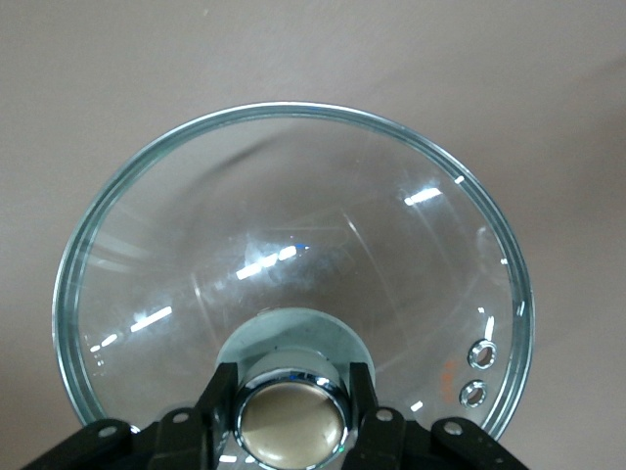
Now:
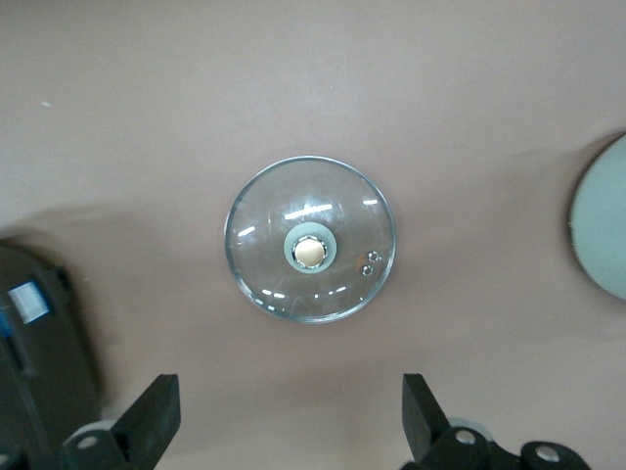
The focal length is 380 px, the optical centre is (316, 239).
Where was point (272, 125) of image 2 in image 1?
[114, 118]
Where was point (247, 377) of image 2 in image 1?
out of view
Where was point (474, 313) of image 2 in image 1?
[554, 369]
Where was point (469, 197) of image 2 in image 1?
[517, 173]
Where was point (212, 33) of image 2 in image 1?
out of view
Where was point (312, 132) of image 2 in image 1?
[193, 115]
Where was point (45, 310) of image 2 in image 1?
out of view
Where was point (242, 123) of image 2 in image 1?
[56, 127]
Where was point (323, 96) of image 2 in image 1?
[194, 38]
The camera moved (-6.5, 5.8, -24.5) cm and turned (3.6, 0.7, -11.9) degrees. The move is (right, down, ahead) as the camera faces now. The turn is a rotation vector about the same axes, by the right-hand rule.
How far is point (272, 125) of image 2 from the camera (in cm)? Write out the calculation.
In image 1: (114, 118)
Lens distortion: small
Without the rotation = (114, 118) rotated by (-3.6, -0.7, 11.9) degrees = (139, 104)
Shift in x = 139 - 272 = -133 px
Pixels from centre = 139 - 316 = -177 px
Depth = (focal length × move right - pixels from centre × move ahead) / shift = (380 × (-6.5) - (-177) × (-24.5)) / (-133) = (-2470 - 4336.5) / (-133) = -6806.5 / (-133) = 51.2 cm
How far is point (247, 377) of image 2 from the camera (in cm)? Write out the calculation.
In image 1: out of view, so can't triangulate
Depth by eye ≈ 58.3 cm
